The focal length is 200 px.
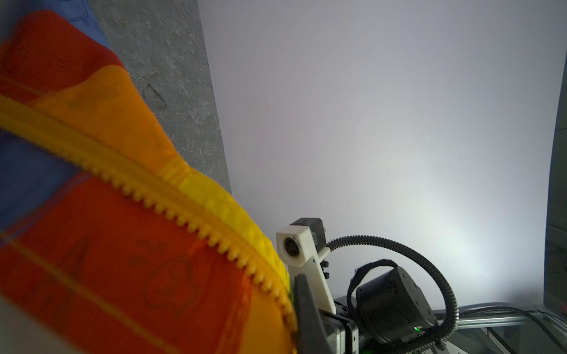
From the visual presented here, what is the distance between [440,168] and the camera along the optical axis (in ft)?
1.935

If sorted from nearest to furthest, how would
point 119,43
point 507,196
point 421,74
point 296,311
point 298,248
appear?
point 296,311
point 298,248
point 119,43
point 421,74
point 507,196

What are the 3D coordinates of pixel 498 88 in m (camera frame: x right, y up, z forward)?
(0.580, 0.218, 0.542)

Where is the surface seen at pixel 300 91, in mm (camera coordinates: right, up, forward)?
(41, 213, 554)

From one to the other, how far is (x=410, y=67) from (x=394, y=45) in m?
0.069

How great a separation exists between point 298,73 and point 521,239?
84.7 centimetres

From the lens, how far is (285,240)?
154 millimetres

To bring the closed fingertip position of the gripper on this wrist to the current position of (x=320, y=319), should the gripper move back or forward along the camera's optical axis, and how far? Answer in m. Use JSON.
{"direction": "back", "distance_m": 0.030}

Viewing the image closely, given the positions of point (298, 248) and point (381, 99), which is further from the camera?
point (381, 99)

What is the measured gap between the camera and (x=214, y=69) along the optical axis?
1.719 feet

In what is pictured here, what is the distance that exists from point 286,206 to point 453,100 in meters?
0.547

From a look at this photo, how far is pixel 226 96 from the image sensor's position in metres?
0.540

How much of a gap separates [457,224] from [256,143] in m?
0.665

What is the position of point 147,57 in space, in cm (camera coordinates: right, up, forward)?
(-20.1, 15.8, 28.8)

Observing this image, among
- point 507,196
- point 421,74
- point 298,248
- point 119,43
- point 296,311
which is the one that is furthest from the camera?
point 507,196

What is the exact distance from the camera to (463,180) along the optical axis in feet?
1.949

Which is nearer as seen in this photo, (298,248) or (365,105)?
(298,248)

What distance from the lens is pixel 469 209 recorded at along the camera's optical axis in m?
0.612

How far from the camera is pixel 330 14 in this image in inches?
20.38

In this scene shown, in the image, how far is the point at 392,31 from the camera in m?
0.523

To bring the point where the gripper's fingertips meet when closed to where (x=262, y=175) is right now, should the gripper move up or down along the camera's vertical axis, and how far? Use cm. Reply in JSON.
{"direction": "up", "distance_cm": 4.5}

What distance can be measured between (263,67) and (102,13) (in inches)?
14.15

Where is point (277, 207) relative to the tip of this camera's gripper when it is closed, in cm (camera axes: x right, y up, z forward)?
(-2.6, -4.9, 52.9)

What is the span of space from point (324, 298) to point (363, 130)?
0.508 m

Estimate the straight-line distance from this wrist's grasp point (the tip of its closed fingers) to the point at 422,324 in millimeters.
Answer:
143

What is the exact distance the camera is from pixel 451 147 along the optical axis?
0.576 meters

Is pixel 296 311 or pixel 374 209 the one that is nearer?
pixel 296 311
